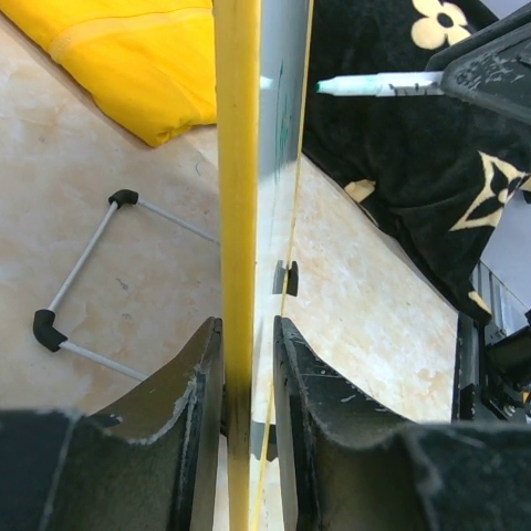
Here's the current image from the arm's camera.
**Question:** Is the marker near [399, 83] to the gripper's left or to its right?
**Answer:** right

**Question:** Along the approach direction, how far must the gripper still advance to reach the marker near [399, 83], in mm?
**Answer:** 125

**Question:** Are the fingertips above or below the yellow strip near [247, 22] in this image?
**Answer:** below

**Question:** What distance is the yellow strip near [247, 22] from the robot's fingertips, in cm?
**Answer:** 9.4

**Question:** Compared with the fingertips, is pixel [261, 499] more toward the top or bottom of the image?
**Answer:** bottom

